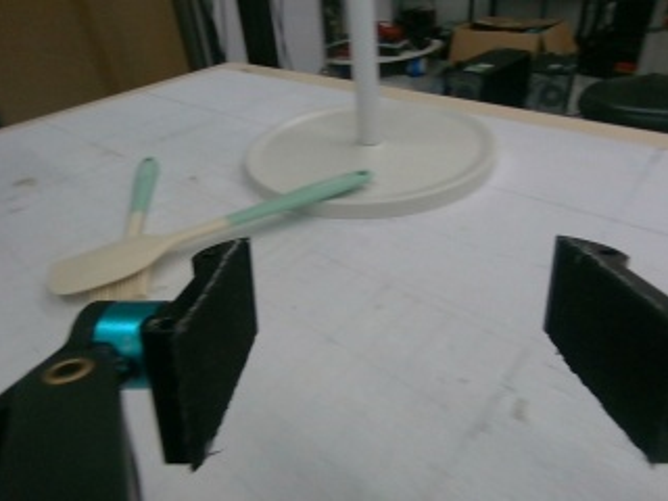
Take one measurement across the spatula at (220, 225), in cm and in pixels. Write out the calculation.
Real size ≈ 20.6 cm
Edge pixels: (49, 283), (370, 176)
Apparent size = √((370 − 49)² + (283 − 176)²) = 338 px
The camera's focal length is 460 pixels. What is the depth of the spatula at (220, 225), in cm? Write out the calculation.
Distance = focal length × real size ÷ apparent size = 460 × 20.6 ÷ 338 = 28.0 cm
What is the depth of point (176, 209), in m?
0.333
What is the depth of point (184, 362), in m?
0.068
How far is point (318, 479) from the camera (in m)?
0.163
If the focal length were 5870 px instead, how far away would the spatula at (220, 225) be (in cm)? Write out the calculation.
Distance = focal length × real size ÷ apparent size = 5870 × 20.6 ÷ 338 = 357.8 cm
